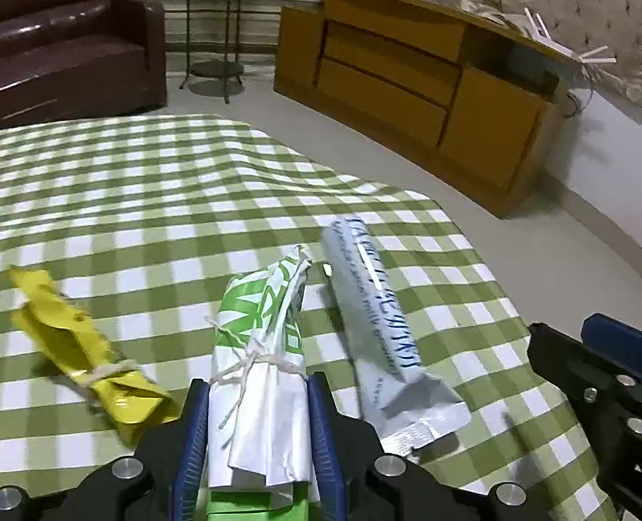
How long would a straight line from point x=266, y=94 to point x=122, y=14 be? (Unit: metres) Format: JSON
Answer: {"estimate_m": 0.85}
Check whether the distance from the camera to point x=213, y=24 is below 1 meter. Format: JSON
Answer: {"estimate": false}
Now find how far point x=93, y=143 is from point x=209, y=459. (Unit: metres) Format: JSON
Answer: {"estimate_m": 0.31}
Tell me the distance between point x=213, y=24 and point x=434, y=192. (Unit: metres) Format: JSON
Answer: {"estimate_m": 1.39}
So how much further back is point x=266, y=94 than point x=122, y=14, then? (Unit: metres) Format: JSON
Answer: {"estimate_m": 0.48}
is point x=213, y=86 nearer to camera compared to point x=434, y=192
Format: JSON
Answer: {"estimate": false}
